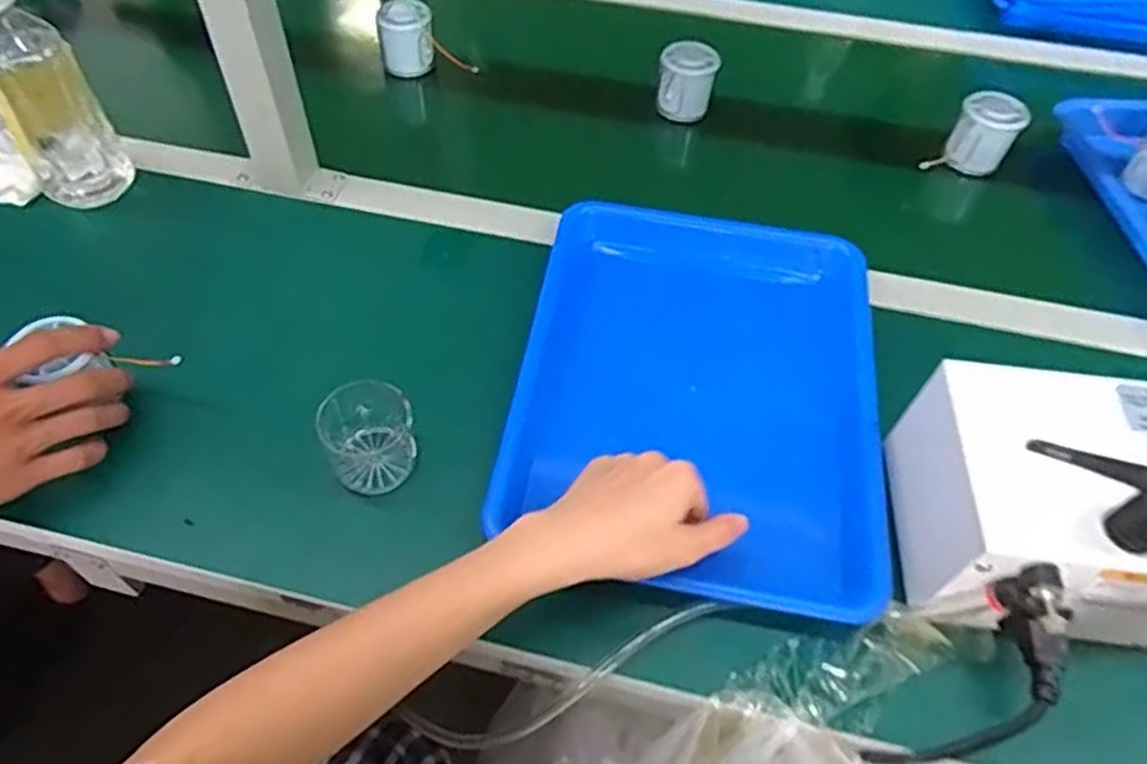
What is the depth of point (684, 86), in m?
0.744
